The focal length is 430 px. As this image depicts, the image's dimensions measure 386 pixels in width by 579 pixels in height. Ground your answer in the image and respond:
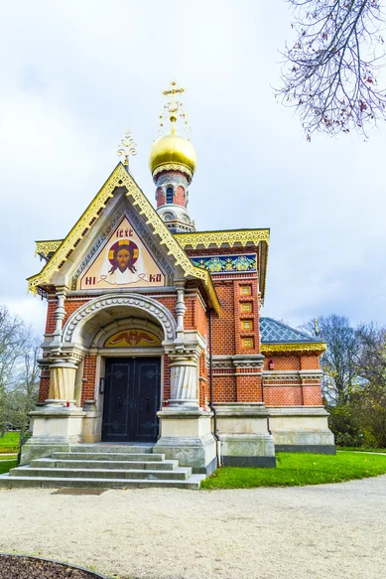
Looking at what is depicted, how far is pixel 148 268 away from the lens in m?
11.1

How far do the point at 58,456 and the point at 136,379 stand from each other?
293 cm

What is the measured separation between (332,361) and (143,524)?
31.0 meters

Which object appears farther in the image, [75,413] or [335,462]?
[335,462]

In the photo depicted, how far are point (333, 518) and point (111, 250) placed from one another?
318 inches

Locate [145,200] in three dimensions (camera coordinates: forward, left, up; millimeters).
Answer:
(11311, 1249, 2342)

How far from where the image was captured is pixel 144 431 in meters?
11.4

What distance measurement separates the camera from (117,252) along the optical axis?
11454 millimetres

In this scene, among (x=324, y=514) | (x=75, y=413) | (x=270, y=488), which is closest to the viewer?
(x=324, y=514)

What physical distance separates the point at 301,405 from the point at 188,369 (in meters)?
7.63

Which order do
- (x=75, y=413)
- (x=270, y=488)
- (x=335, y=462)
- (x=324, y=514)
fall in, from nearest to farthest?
(x=324, y=514) → (x=270, y=488) → (x=75, y=413) → (x=335, y=462)

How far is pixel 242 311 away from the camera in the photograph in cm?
1343

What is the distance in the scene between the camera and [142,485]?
8.30 metres

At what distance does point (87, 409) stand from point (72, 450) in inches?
56.5

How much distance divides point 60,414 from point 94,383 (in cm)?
151

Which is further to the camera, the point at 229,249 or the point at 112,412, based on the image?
the point at 229,249

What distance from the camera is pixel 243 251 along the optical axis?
45.5 feet

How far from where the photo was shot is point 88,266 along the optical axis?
11.4m

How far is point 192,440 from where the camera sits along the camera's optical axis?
370 inches

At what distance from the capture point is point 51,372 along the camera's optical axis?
34.6ft

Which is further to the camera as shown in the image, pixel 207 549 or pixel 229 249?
pixel 229 249

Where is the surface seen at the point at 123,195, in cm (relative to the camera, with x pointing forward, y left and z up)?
(1173, 189, 256)

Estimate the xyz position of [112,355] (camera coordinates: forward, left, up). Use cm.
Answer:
(1169, 218, -177)
